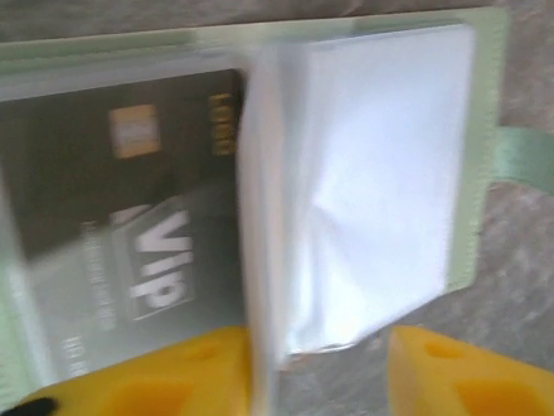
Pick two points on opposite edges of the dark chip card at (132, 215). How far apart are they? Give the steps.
Real span ≈ 5.0 cm
Opposite edges: (11, 238), (235, 197)
Span in the image = √((235 − 11)² + (238 − 197)²) = 228 px
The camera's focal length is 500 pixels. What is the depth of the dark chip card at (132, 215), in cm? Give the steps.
Distance = focal length × real span / span in the image = 500 × 5.0 / 228 = 11.0 cm
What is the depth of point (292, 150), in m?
0.13
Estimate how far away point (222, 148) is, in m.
0.12
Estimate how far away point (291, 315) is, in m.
0.15
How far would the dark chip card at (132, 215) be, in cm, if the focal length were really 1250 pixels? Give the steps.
Distance = focal length × real span / span in the image = 1250 × 5.0 / 228 = 27.4 cm
